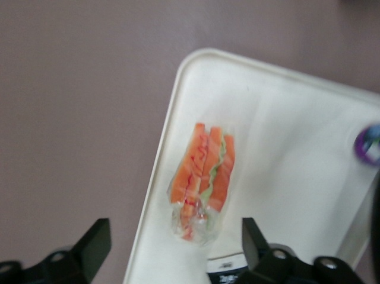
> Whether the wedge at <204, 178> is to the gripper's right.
yep
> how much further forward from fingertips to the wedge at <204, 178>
0.096 metres
